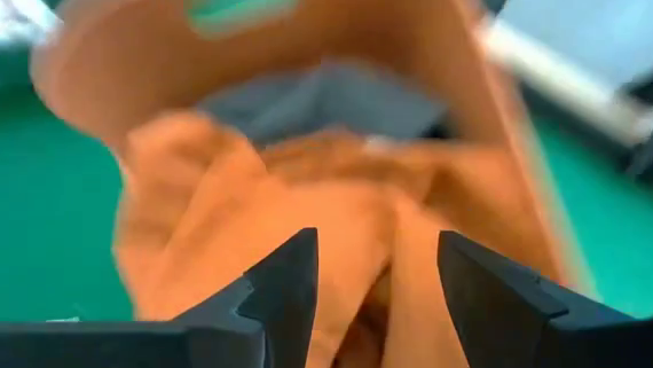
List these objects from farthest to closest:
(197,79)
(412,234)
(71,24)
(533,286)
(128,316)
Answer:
(128,316)
(197,79)
(71,24)
(412,234)
(533,286)

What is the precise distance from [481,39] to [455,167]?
5.6cm

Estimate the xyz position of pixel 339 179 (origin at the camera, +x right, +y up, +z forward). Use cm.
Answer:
(0.6, 0.2, 17.3)

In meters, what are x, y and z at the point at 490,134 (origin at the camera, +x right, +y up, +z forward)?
(0.071, 0.021, 0.156)

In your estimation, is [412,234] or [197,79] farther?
[197,79]

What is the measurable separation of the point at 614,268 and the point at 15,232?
43.1 cm

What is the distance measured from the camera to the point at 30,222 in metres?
0.292

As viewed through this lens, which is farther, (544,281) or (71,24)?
(71,24)

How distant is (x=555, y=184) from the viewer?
9.62 inches

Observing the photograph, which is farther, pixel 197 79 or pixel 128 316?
pixel 128 316

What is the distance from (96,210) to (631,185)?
15.05 inches

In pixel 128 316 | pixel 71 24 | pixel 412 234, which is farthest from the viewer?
pixel 128 316

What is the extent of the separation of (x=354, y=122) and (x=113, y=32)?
124 millimetres

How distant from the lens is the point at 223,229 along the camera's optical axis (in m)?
0.165

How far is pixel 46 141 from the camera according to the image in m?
0.299

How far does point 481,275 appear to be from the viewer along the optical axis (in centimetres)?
7.7

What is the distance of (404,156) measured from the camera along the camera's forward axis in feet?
0.537

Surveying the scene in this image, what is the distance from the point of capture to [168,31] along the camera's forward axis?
0.647 ft

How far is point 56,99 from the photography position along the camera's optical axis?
163 mm

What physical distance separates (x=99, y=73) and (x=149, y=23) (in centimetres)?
3.5

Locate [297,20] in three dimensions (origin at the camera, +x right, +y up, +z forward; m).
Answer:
(-0.017, 0.094, 0.213)

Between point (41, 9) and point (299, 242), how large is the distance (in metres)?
0.213

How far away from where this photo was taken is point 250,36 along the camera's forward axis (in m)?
0.215
